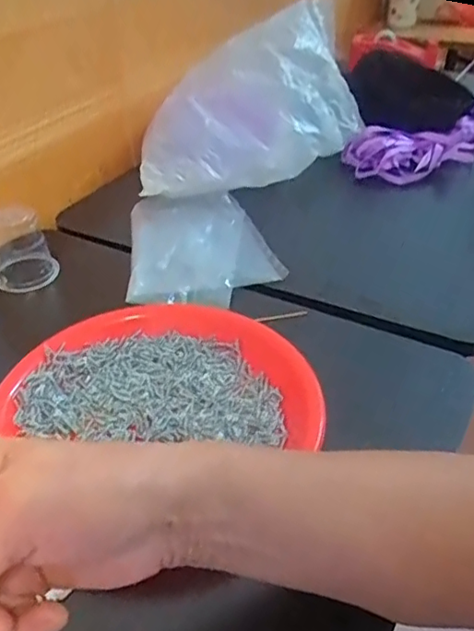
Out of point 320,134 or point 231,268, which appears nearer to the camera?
point 231,268

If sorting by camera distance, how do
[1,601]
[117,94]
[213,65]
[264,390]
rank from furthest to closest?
1. [117,94]
2. [213,65]
3. [264,390]
4. [1,601]

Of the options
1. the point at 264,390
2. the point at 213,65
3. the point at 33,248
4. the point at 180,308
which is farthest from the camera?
the point at 213,65

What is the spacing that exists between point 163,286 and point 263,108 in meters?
0.27

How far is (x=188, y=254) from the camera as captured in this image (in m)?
0.60

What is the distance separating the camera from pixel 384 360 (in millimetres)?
521

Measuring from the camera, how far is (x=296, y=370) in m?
0.44

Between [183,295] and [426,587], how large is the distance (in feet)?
1.09

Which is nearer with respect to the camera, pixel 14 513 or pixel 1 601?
pixel 14 513

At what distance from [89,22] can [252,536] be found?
0.65 meters

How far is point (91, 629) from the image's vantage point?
0.33m

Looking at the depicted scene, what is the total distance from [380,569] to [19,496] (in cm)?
17.0

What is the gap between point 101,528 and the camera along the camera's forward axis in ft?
0.73

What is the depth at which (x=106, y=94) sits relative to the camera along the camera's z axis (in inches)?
29.76

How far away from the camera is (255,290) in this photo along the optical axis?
568 mm

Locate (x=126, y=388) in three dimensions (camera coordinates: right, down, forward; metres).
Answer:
(-0.084, 0.056, 0.448)

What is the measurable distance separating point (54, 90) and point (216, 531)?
0.64m

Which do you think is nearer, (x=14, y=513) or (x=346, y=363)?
(x=14, y=513)

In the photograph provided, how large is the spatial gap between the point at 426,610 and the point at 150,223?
0.46 metres

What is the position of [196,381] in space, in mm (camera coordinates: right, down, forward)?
(-31, 51, 452)

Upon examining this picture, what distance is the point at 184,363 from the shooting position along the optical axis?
471mm

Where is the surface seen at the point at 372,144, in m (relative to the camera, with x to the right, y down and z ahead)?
(0.175, -0.222, 0.777)

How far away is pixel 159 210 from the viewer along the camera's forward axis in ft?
2.12
